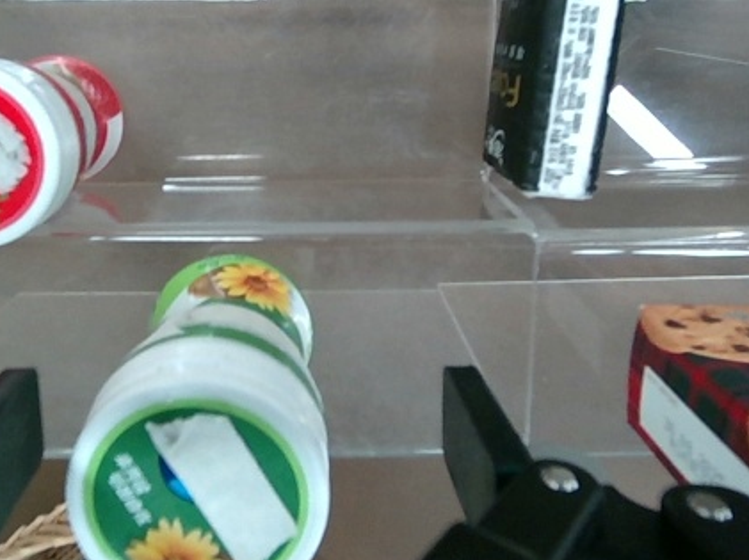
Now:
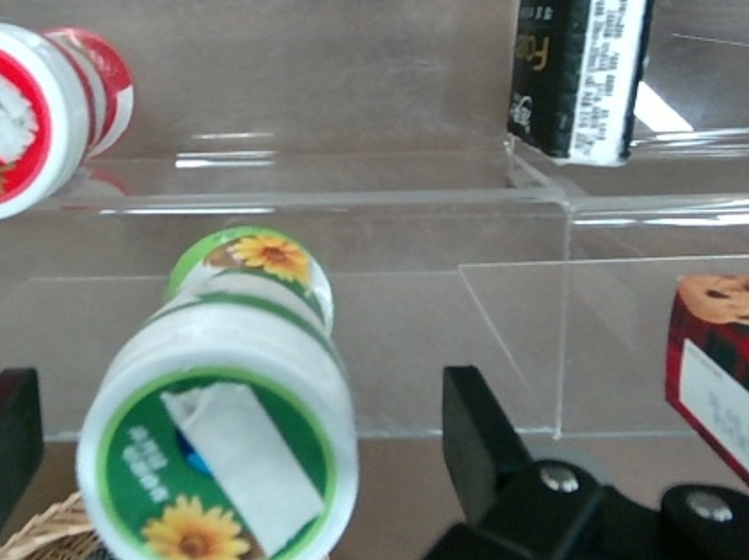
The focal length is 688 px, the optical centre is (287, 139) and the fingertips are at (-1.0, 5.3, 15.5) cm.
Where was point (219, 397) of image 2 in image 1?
[200, 427]
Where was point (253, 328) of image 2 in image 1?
[233, 361]
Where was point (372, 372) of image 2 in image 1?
[350, 394]
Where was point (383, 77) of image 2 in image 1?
[365, 106]
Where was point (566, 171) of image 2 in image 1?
[536, 202]
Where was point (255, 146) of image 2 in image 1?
[241, 171]
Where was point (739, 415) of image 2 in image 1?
[691, 440]
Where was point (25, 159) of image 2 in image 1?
[18, 190]
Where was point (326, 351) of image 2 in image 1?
[302, 381]
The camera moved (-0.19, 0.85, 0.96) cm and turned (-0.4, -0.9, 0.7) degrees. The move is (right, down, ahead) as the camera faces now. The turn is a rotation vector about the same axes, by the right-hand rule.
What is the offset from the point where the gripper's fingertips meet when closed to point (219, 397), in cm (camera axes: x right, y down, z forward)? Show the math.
In image 1: (200, 427)
Lens distortion: small
With the camera's turn undone = (200, 427) rotated by (0.4, 0.9, -0.7) degrees = (215, 422)
Parallax in y = 422 - 397 = 25 px
Pixels from centre = 422 - 139 = 283 px
Depth = (focal length * move down - pixels from centre * move ahead) / parallax = (688 * 0.85 - 283 * 0.96) / 25 = (584.8 - 271.68) / 25 = 313.12 / 25 = 12.5 cm
Right of the camera = (x - centre x) * depth / focal length = (219 - 287) * 12.5 / 688 = -1.2 cm
Down from the camera = (y - centre y) * depth / focal length = (397 - 139) * 12.5 / 688 = 4.7 cm
From the fingertips = (right, down, depth) - fingertips = (-1.2, 4.7, 12.5) - (-1.0, 5.3, 15.5) = (-0.2, -0.6, -3.0) cm
Between the fingers? maybe
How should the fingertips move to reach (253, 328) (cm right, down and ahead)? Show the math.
In image 1: (233, 361)
Lens distortion: small
With the camera's turn undone = (233, 361) rotated by (0.4, 0.9, -0.7) degrees = (247, 356)
Parallax in y = 356 - 328 = 28 px
Pixels from centre = 356 - 139 = 217 px
Depth = (focal length * move down - pixels from centre * move ahead) / parallax = (688 * 0.85 - 217 * 0.96) / 28 = (584.8 - 208.32) / 28 = 376.48 / 28 = 13.4 cm
Right of the camera = (x - centre x) * depth / focal length = (253 - 287) * 13.4 / 688 = -0.7 cm
Down from the camera = (y - centre y) * depth / focal length = (328 - 139) * 13.4 / 688 = 3.7 cm
From the fingertips = (right, down, depth) - fingertips = (-0.7, 3.7, 13.4) - (-1.0, 5.3, 15.5) = (0.3, -1.6, -2.1) cm
Between the fingers? no
